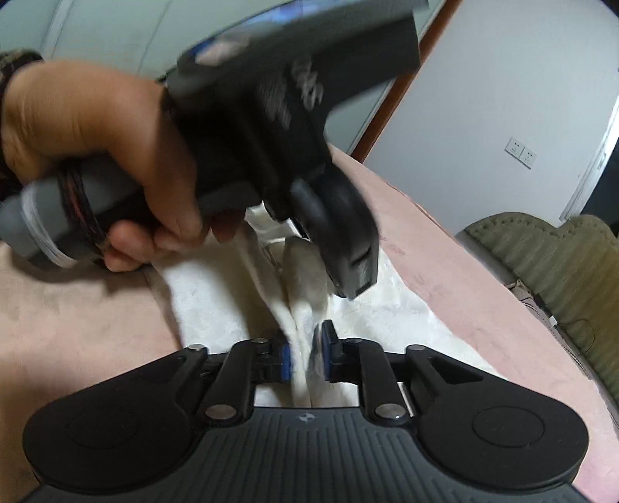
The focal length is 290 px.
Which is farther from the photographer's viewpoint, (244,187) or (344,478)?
(244,187)

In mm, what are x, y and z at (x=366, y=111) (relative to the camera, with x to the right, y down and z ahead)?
(317, -819, 1410)

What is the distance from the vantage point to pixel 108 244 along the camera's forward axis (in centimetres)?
10.8

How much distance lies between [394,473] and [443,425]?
0.02m

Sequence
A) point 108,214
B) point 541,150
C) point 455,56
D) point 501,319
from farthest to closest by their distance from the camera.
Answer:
point 455,56
point 541,150
point 501,319
point 108,214

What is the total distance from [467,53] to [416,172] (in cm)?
81.7

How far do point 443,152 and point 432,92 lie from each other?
1.212 feet

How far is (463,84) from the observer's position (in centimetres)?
118.1

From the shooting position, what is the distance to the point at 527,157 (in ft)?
3.44

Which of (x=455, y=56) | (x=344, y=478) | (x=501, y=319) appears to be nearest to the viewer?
(x=344, y=478)

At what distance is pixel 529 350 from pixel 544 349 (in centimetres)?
10.9

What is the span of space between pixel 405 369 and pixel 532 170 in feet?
4.95

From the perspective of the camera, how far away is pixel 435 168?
135.5 cm

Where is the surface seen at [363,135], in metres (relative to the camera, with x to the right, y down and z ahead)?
(0.319, -0.727, 1.542)

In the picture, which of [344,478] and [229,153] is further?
[229,153]

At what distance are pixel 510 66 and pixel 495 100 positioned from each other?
10.20 inches

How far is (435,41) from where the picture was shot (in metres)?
1.20

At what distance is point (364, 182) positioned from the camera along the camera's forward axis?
0.55 m

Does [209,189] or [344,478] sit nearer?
[344,478]

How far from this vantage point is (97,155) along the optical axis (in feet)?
0.28

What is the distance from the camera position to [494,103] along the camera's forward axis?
110.1 centimetres

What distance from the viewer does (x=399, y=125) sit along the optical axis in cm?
144.1

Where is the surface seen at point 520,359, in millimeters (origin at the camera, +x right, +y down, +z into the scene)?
(252, 117, 259)
